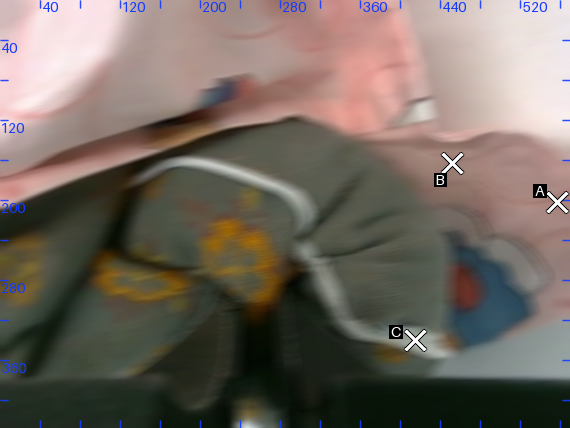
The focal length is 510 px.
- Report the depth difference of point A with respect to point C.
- That's about 5.1 centimeters.
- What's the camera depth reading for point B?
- Close to 18.6 centimeters.
